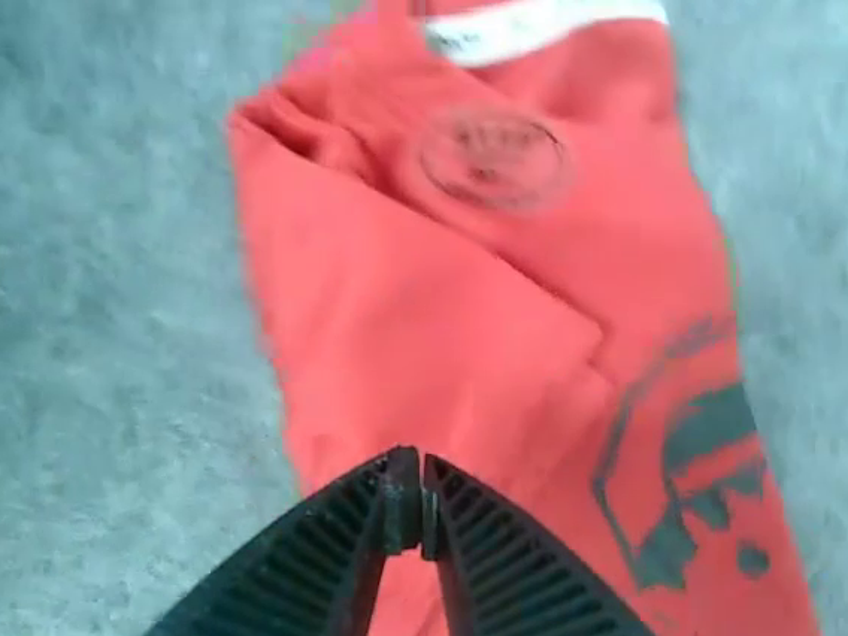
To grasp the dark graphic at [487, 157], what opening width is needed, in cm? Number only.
2.2
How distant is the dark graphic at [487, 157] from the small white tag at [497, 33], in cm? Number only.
2.8
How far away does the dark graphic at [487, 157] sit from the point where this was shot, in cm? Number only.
16.6
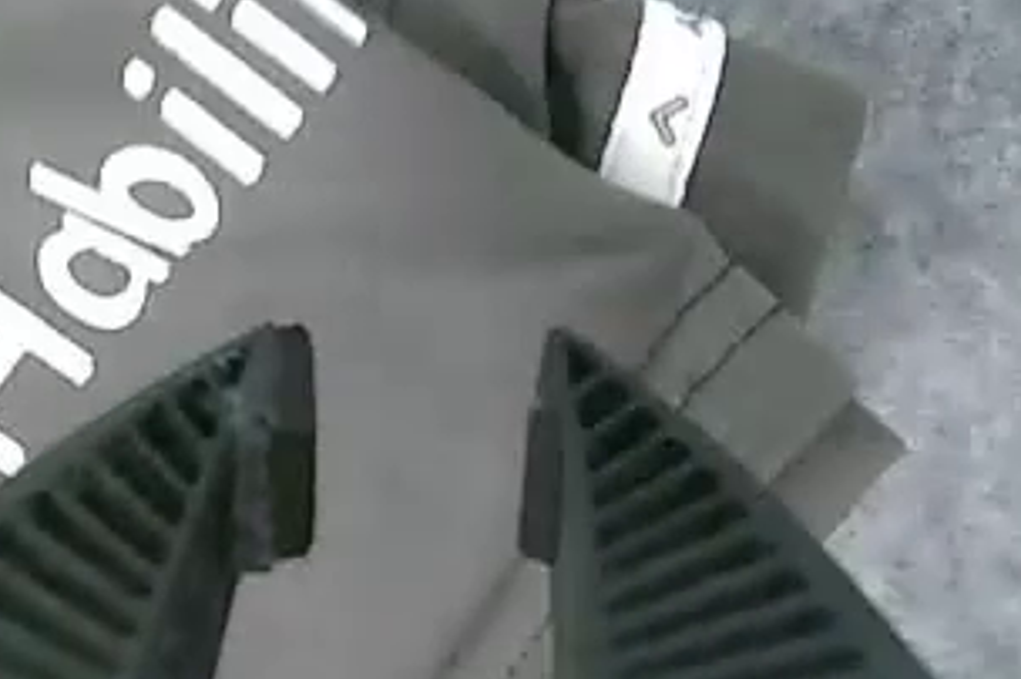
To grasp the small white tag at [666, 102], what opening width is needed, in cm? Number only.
1.0
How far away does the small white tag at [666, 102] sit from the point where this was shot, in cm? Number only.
17.0
